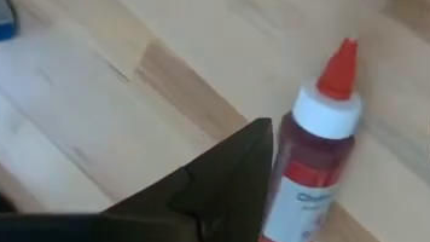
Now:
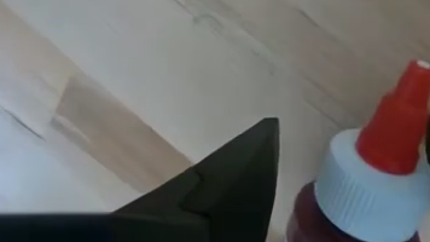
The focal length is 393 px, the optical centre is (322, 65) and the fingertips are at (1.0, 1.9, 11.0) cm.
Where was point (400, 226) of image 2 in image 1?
[339, 129]
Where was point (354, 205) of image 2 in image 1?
[314, 115]
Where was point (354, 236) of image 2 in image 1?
[314, 133]
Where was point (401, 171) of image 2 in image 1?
[342, 99]
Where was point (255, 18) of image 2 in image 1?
[267, 9]
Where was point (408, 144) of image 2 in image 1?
[345, 84]
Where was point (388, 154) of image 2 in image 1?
[333, 88]
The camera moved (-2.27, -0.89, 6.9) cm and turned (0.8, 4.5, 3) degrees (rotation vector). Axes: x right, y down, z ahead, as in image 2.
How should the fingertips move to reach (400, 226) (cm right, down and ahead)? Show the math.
Same point in image 1: (339, 129)
Lens distortion: small
With the camera's turn undone = (339, 129) rotated by (-0.8, -4.5, -3) degrees = (312, 134)
Parallax in y = 134 - 226 = -92 px
Pixels from centre = 134 - 65 = 69 px
Depth = (focal length * move down - pixels from centre * move ahead) / parallax = (393 * (-0.89) - 69 * 6.9) / (-92) = (-349.77 - 476.1) / (-92) = -825.87 / (-92) = 9.0 cm
Right of the camera = (x - centre x) * depth / focal length = (400 - 322) * 9.0 / 393 = 1.8 cm
Down from the camera = (y - centre y) * depth / focal length = (226 - 65) * 9.0 / 393 = 3.7 cm
From the fingertips = (right, down, depth) - fingertips = (1.8, 3.7, 9.0) - (1.0, 1.9, 11.0) = (0.8, 1.8, -2.0) cm
Is that point where the fingertips would close? maybe
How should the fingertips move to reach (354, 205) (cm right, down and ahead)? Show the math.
Same point in image 1: (314, 115)
Lens distortion: small
With the camera's turn undone = (314, 115) rotated by (-0.8, -4.5, -3) degrees = (286, 122)
Parallax in y = 122 - 205 = -83 px
Pixels from centre = 122 - 65 = 57 px
Depth = (focal length * move down - pixels from centre * move ahead) / parallax = (393 * (-0.89) - 57 * 6.9) / (-83) = (-349.77 - 393.3) / (-83) = -743.07 / (-83) = 9.0 cm
Right of the camera = (x - centre x) * depth / focal length = (354 - 322) * 9.0 / 393 = 0.7 cm
Down from the camera = (y - centre y) * depth / focal length = (205 - 65) * 9.0 / 393 = 3.2 cm
From the fingertips = (right, down, depth) - fingertips = (0.7, 3.2, 9.0) - (1.0, 1.9, 11.0) = (-0.3, 1.3, -2.0) cm
Is that point where the fingertips would close? yes
